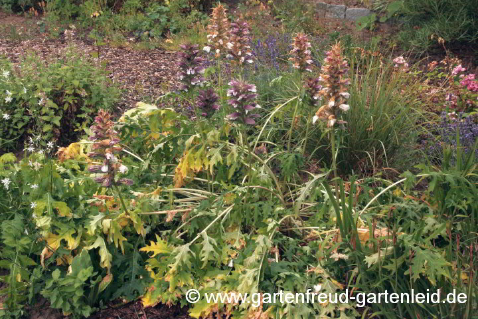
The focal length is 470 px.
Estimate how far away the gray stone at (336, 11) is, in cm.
796.9
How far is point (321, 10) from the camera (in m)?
8.12
